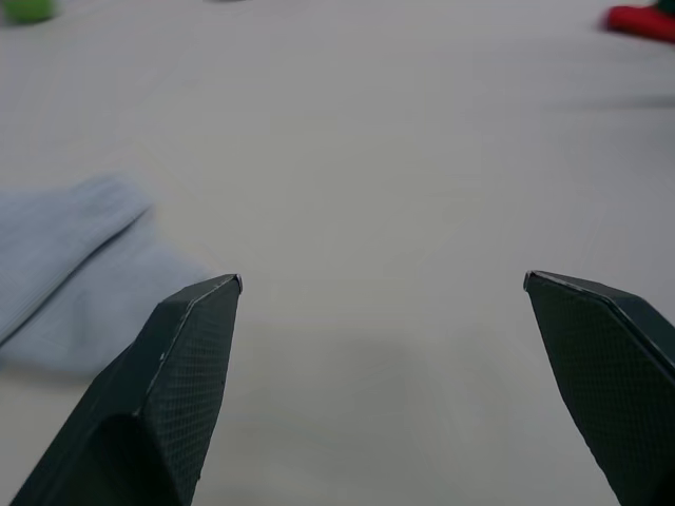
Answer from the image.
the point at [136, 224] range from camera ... 20.8 cm
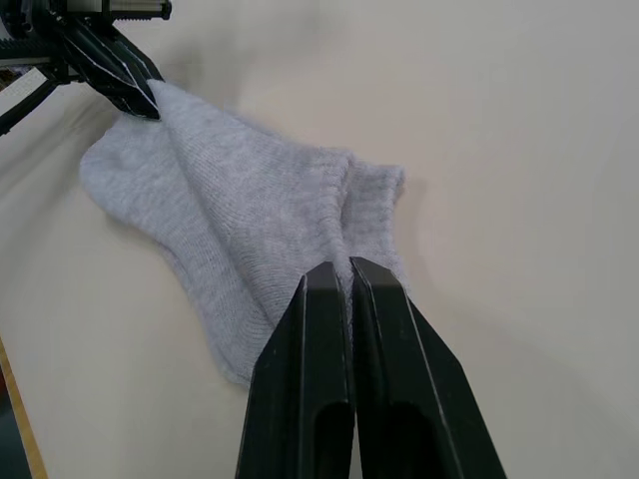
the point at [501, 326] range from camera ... 10.1 cm
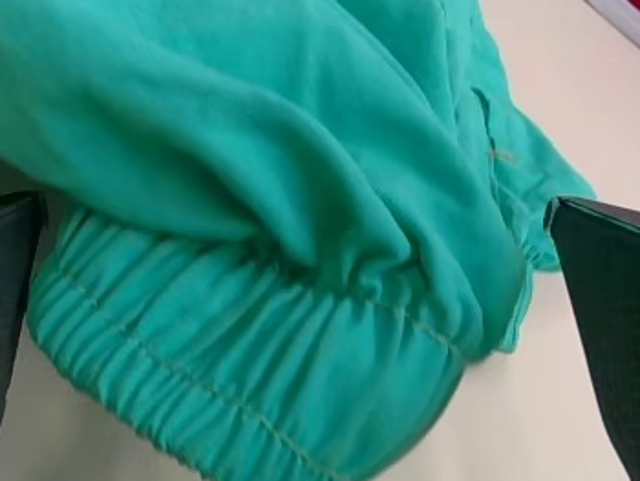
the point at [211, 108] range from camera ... 8.2 cm
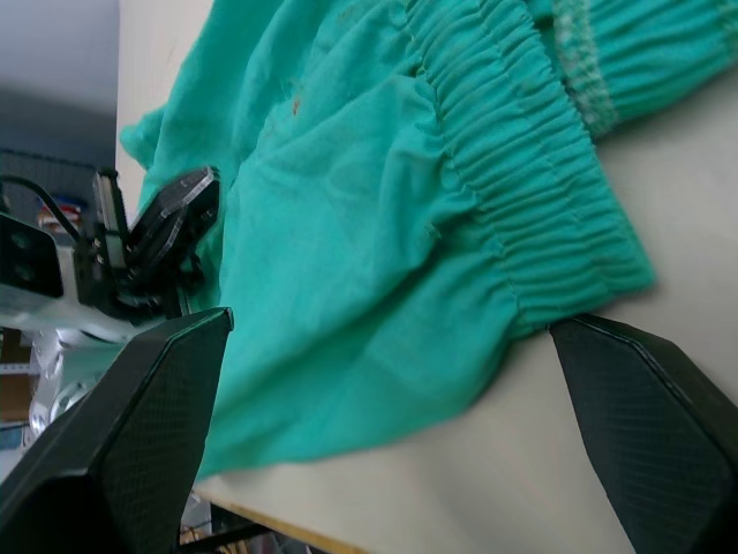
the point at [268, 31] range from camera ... 18.8 cm
